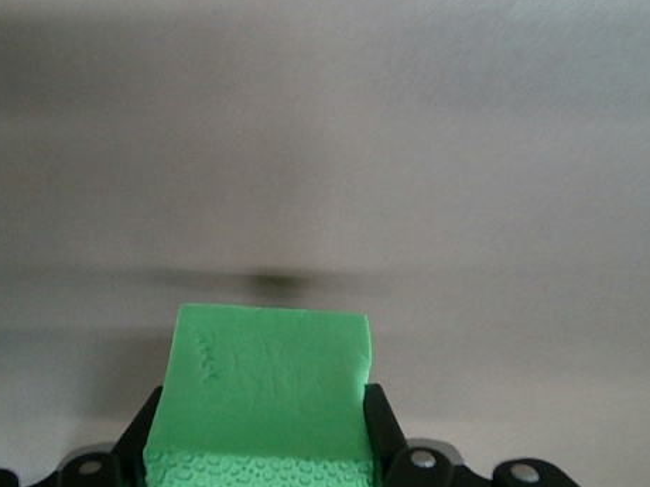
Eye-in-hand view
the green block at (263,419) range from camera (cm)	12.9
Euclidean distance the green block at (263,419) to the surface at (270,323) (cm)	3.4
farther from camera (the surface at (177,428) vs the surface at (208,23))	surface at (208,23)
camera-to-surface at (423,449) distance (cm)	12.0
